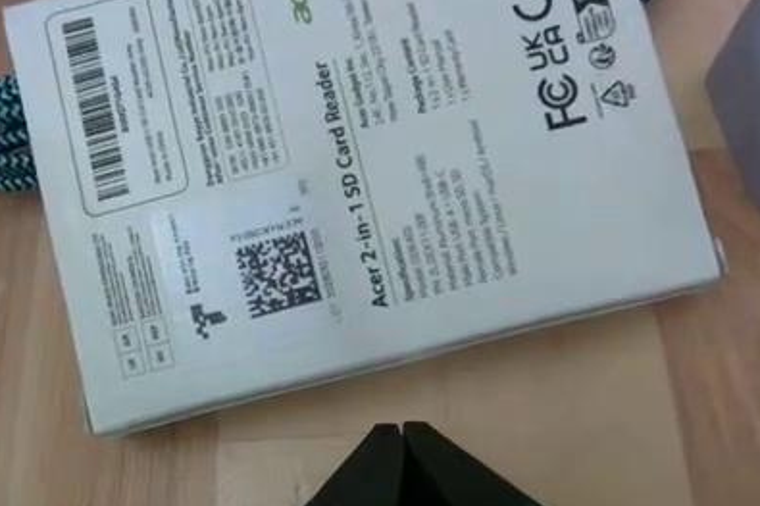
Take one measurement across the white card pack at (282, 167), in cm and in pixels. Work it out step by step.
Actual size: about 11.2 cm
Edge pixels: (49, 222), (660, 78)
Size in the image = sqrt((660 - 49)^2 + (222 - 78)^2) = 628 px
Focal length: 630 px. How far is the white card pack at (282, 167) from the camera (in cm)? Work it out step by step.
Distance from the camera = focal length * actual size / size in the image = 630 * 11.2 / 628 = 11.2 cm
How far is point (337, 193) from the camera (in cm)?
11.0
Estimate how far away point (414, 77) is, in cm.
11.2
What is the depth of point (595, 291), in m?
0.107
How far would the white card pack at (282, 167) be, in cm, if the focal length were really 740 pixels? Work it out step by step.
Distance from the camera = focal length * actual size / size in the image = 740 * 11.2 / 628 = 13.2 cm
